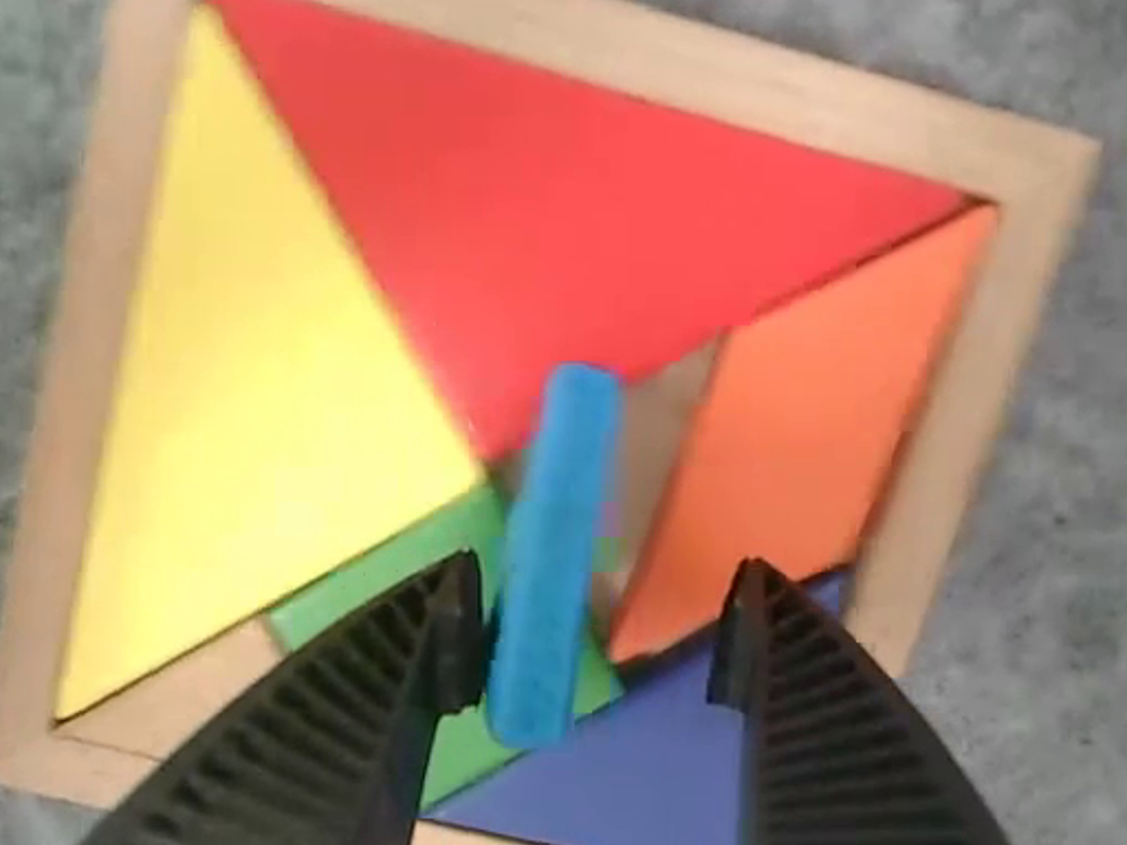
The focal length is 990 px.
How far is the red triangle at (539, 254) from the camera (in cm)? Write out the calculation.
Physical span ≈ 4.8 cm
Opposite edges: (482, 452), (589, 85)
Apparent span = √((589 - 482)² + (452 - 85)²) = 382 px
Depth = focal length × physical span / apparent span = 990 × 4.8 / 382 = 12.4 cm
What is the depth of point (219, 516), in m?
0.133
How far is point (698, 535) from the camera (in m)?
0.134
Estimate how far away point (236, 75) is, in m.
0.124
